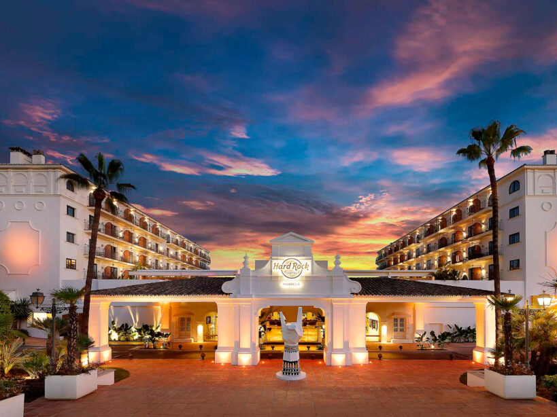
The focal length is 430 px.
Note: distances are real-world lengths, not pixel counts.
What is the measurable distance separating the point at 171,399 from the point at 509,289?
93.8 ft

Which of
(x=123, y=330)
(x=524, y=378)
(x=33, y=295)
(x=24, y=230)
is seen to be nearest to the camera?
(x=524, y=378)

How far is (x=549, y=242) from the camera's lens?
112ft

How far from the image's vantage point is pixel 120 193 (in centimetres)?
2336

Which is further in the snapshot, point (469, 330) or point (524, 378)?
point (469, 330)

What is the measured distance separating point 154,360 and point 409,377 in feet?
44.4

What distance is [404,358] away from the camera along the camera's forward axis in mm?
23570

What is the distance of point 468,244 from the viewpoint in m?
46.7

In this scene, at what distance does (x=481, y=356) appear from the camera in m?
21.5

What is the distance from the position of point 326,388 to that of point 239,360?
6226 mm

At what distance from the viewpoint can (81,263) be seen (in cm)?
4066

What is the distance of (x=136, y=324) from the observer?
1308 inches

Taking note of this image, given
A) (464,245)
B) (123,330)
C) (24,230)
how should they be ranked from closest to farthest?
(123,330), (24,230), (464,245)

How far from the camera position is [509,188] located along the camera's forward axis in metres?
37.5

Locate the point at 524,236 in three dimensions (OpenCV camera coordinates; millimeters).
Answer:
(20253, 2334, 34502)

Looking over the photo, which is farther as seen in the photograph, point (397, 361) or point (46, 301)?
point (46, 301)

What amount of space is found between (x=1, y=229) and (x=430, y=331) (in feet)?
117

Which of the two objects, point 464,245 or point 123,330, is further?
point 464,245

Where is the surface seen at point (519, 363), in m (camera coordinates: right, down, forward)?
(9.21, 5.90, 15.95)

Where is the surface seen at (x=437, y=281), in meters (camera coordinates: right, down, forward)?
(12.74, 5.85, 33.71)

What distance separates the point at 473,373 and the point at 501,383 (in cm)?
224

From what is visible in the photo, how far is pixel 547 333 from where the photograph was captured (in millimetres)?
16360

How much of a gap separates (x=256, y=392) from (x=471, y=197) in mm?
36209
